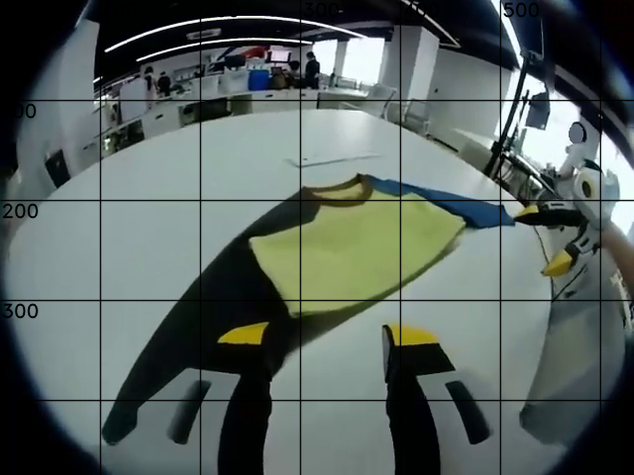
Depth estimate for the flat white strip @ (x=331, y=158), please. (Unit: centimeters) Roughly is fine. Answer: It's 47 centimetres away.
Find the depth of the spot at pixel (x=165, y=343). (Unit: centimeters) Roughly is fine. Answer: The spot at pixel (x=165, y=343) sits about 14 centimetres away.
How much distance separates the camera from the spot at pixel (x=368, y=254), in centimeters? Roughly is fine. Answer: Depth: 26 centimetres.
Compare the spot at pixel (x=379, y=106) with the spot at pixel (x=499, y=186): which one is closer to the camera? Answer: Looks like the spot at pixel (x=499, y=186).
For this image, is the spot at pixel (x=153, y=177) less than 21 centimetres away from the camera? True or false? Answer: false
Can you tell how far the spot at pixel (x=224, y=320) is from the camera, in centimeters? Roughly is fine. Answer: Around 17 centimetres.
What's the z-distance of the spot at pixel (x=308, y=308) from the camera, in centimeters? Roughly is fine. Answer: Somewhere near 16 centimetres.
